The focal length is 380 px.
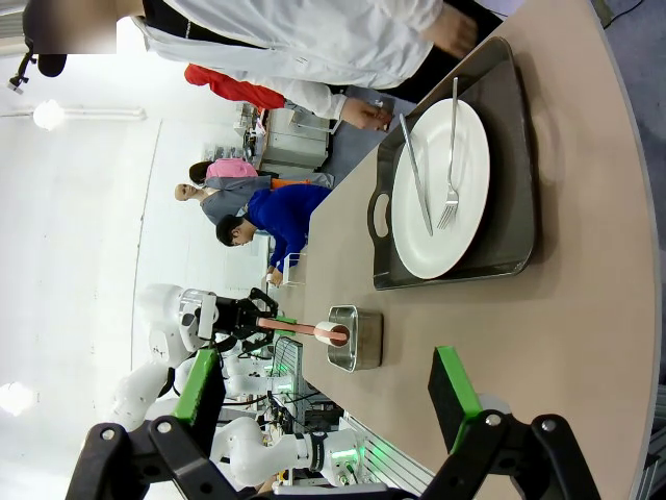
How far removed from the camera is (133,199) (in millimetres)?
4648

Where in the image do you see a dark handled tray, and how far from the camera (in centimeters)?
(510,156), 39.0 centimeters

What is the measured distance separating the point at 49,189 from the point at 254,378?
4289 mm

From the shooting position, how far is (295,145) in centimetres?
446.1

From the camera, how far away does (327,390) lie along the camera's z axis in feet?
3.231

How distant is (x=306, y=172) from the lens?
482.0 centimetres

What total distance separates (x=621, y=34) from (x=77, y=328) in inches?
227.52

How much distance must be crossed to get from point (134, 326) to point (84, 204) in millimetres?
1807

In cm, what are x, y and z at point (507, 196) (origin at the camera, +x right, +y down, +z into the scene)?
(19.6, -6.8, 39.3)

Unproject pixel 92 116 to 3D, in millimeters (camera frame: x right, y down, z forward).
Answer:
(-3439, -1995, 4331)

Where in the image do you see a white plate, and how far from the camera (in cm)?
[442, 199], 51.2 cm

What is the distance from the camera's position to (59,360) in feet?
13.025

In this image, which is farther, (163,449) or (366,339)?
(366,339)

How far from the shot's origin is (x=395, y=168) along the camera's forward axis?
685 mm

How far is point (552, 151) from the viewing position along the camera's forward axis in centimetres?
33.4

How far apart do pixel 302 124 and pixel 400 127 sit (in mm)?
4174

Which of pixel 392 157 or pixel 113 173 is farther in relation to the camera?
pixel 113 173

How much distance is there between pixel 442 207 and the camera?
0.514 m

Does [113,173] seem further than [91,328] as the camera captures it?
Yes
